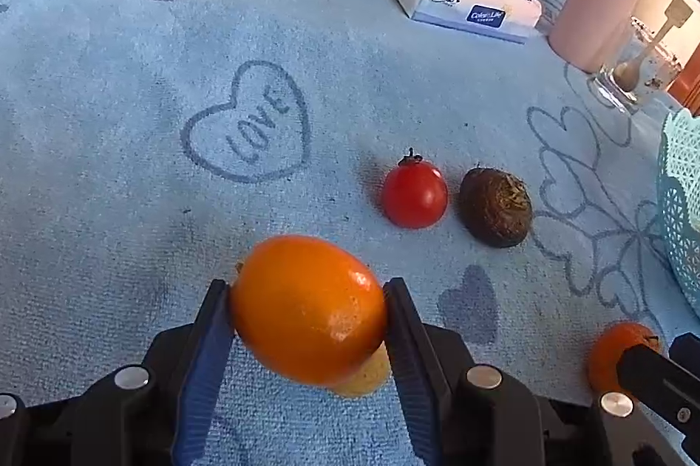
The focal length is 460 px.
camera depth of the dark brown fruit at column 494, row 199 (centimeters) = 19
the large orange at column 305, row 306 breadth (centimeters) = 4
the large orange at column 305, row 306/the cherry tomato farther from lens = cherry tomato
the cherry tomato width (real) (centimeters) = 3
